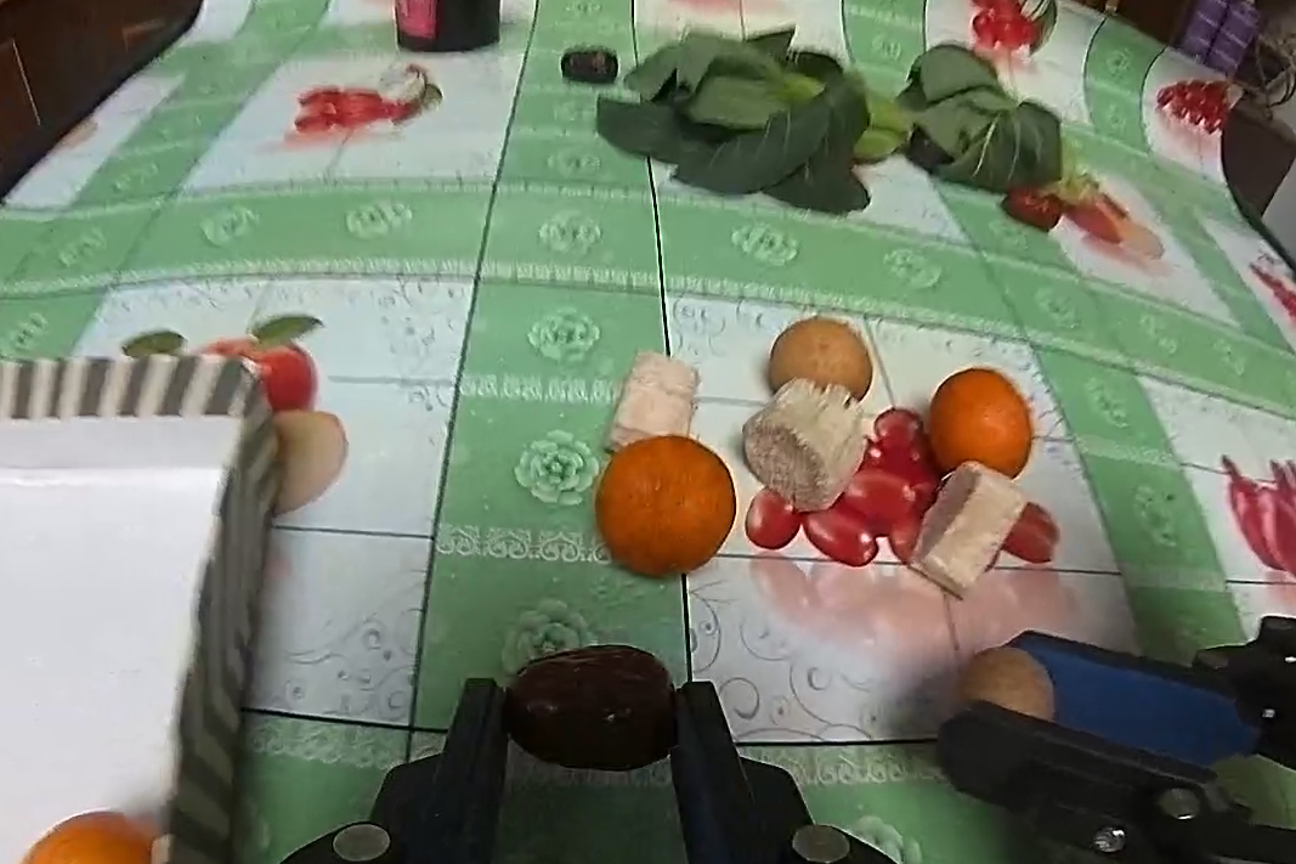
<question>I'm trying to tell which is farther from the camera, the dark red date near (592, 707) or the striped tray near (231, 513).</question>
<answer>striped tray</answer>
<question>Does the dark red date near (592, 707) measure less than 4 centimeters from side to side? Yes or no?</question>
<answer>Yes.</answer>
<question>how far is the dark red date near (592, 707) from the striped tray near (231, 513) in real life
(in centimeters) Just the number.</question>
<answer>8.0</answer>
